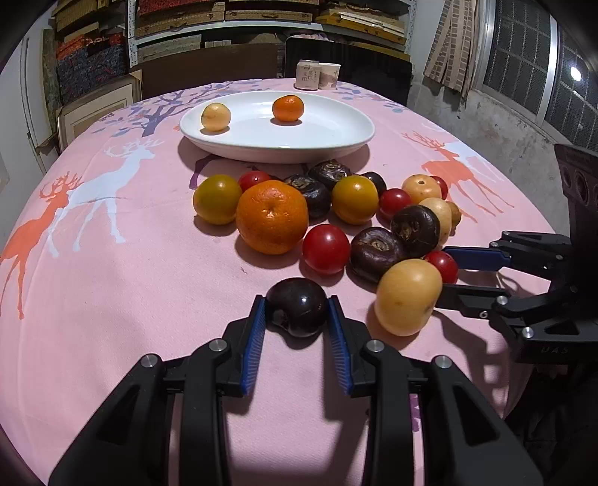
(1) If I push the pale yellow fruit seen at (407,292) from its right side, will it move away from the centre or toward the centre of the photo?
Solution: toward the centre
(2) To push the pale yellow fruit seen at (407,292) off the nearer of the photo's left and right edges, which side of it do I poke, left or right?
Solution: left
